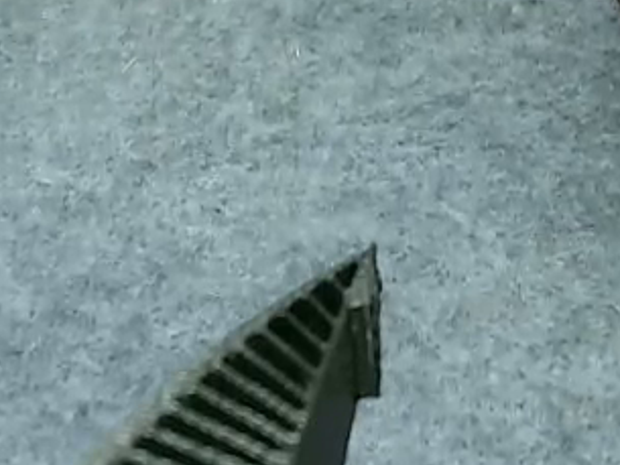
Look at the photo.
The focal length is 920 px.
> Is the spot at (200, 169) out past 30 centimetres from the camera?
No
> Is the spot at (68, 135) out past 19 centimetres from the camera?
Yes
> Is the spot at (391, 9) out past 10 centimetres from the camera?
Yes
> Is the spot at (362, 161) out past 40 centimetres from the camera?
No
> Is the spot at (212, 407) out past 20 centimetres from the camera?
No
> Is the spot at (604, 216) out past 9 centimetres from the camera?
Yes
